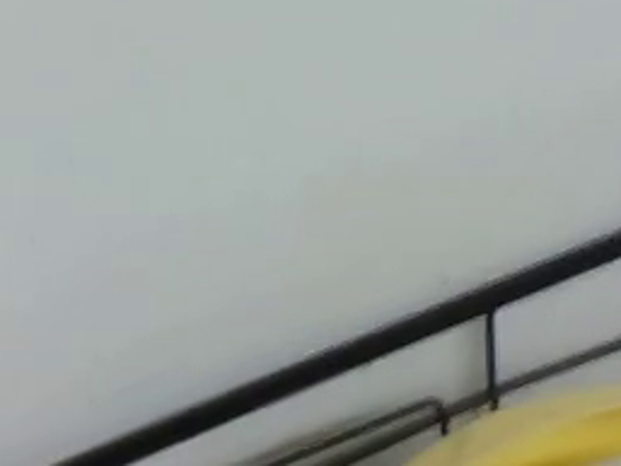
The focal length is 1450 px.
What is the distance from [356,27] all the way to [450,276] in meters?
0.12

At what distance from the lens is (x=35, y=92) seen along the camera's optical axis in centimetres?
40.9

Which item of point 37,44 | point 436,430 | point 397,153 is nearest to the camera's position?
point 37,44

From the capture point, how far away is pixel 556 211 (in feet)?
1.73

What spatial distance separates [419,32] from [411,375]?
15.2 cm

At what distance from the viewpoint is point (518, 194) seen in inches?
20.25

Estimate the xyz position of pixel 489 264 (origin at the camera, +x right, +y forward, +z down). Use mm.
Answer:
(64, 531, 11)

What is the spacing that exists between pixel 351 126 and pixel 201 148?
0.05 meters

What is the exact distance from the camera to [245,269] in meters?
0.48

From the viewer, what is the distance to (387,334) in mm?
530

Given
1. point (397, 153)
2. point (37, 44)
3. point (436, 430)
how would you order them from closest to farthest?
point (37, 44)
point (397, 153)
point (436, 430)

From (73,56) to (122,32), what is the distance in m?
0.01

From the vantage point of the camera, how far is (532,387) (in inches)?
22.95

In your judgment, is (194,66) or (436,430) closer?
(194,66)

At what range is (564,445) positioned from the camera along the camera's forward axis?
39.2 cm

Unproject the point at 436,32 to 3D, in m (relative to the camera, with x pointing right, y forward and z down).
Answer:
(0.039, 0.456, -0.062)

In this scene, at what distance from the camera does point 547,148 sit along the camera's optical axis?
0.51 m

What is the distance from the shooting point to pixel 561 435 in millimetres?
394

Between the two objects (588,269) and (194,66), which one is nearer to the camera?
(194,66)

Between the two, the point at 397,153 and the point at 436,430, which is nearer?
the point at 397,153

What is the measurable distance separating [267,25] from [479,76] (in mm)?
82

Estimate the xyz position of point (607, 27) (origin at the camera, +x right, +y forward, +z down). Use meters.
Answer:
(0.096, 0.483, -0.067)

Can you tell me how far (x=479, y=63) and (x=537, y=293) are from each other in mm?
114
